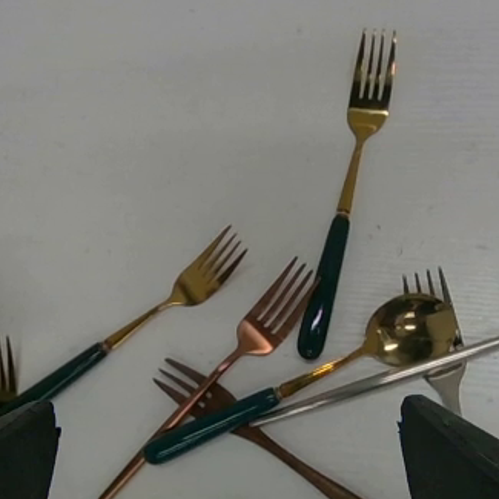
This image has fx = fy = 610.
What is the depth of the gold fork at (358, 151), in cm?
36.6
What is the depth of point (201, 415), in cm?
35.1
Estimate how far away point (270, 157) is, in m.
0.37
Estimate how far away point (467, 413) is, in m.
0.32
